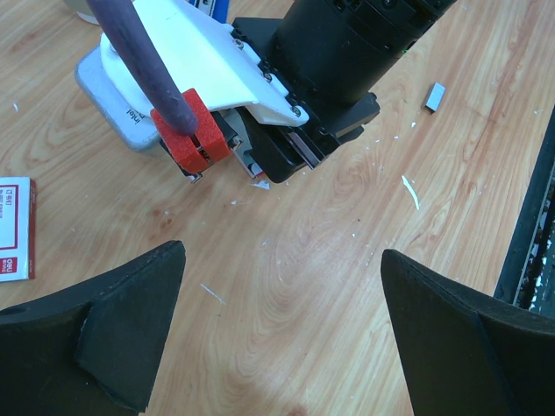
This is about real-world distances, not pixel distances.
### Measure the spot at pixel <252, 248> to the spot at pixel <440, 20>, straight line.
roughly 0.339 metres

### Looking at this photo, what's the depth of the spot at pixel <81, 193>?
roughly 0.248 metres

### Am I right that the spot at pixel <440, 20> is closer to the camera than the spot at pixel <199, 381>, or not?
no

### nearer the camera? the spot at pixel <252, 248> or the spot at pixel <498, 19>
the spot at pixel <252, 248>

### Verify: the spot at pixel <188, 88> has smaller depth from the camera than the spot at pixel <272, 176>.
yes

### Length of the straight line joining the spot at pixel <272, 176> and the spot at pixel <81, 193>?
roughly 0.160 metres

